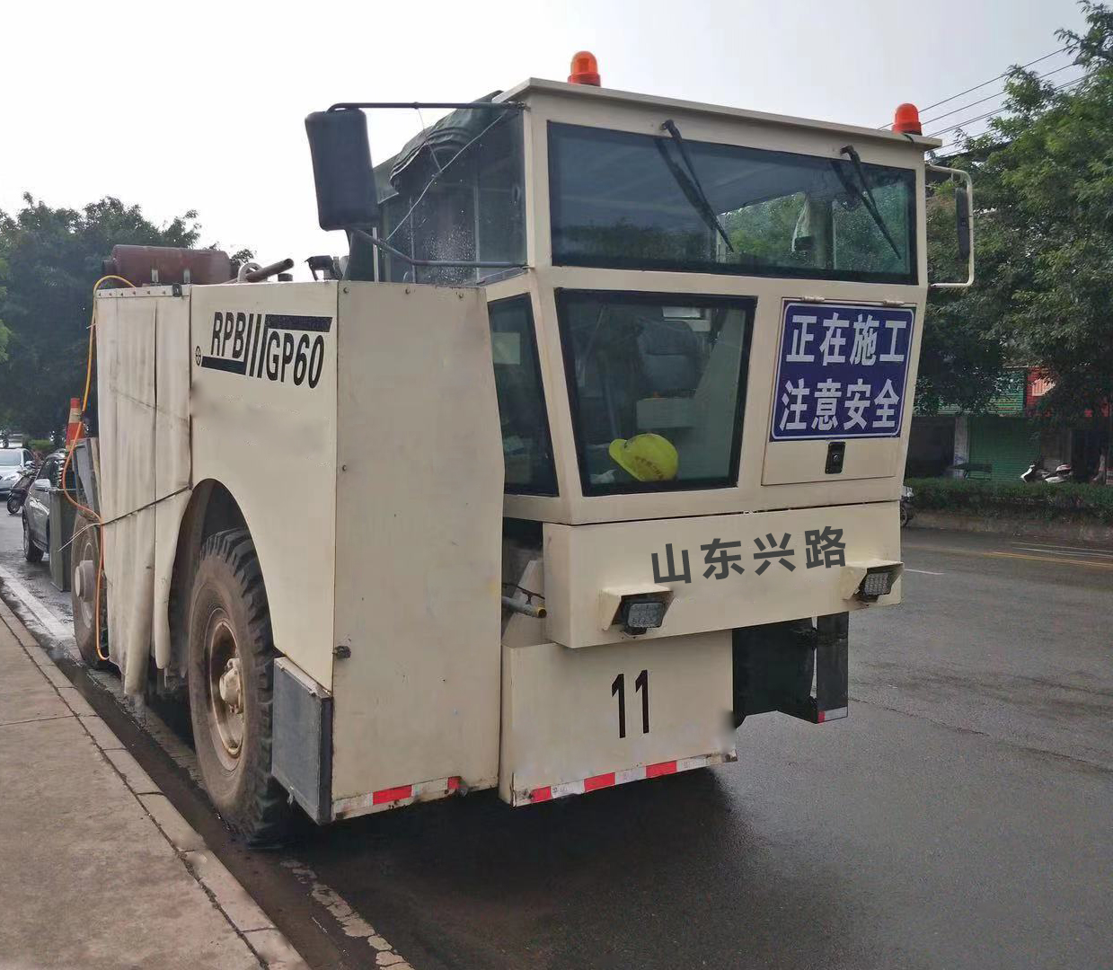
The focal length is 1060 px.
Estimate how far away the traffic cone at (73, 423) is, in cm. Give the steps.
Opposite edges: (73, 397), (71, 450)
Real span: about 35.2 cm
Span in pixels = sqrt((73 - 71)^2 + (450 - 397)^2) = 53 px
Distance from the camera = focal length * real span / span in pixels = 1060 * 35.2 / 53 = 704.0 cm
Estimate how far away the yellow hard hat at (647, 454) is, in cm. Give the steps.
Opposite edges: (608, 455), (679, 455)
Real span: about 27.1 cm
Span in pixels = 679 - 608 = 71 px
Distance from the camera = focal length * real span / span in pixels = 1060 * 27.1 / 71 = 404.6 cm
